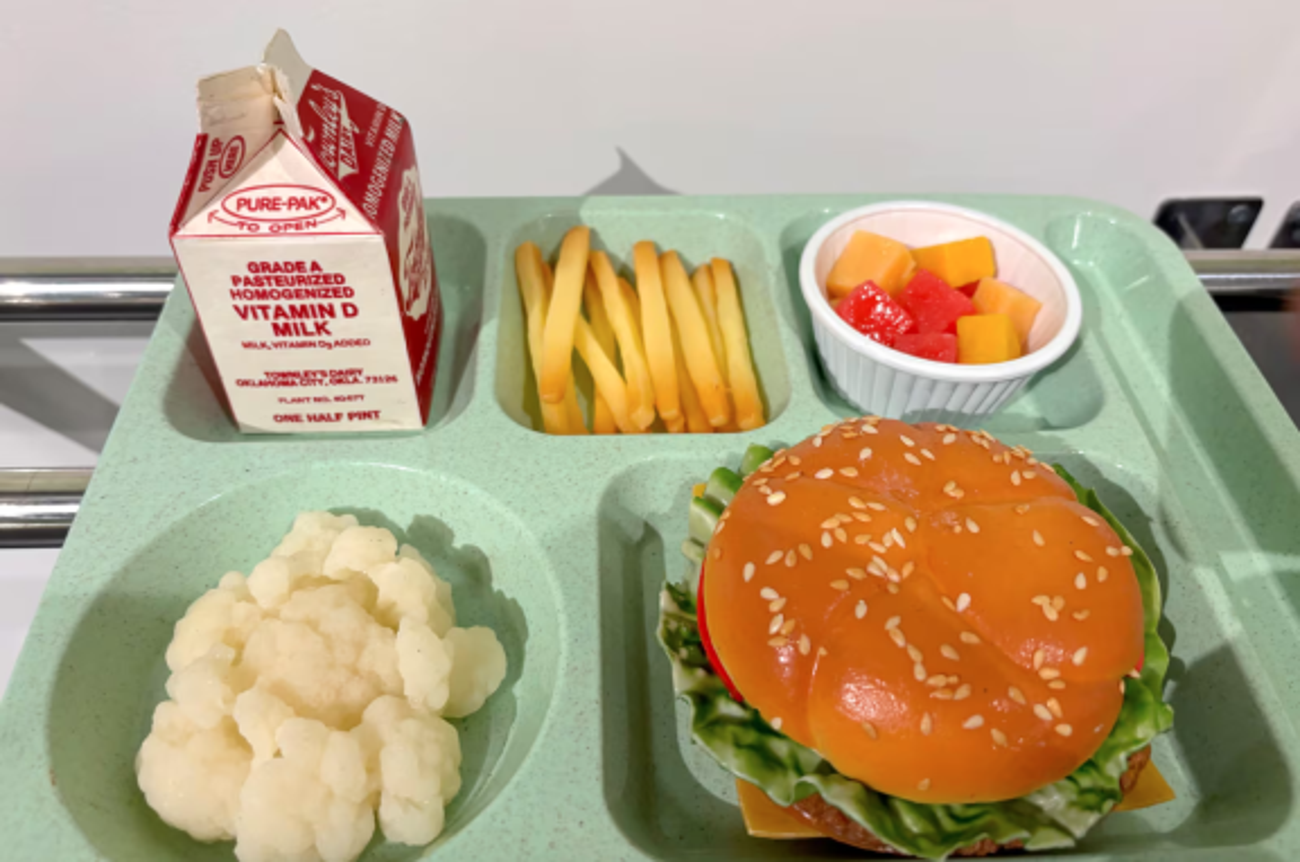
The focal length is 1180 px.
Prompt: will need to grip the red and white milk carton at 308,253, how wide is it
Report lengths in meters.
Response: 0.061

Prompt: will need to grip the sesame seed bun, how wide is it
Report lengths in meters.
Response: 0.096

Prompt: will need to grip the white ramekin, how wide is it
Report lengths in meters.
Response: 0.079

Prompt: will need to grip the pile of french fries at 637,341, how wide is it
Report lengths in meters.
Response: 0.061

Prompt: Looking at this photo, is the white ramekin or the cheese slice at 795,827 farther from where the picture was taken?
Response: white ramekin

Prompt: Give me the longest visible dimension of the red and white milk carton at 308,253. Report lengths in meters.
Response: 0.099

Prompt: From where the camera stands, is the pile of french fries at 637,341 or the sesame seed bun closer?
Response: sesame seed bun

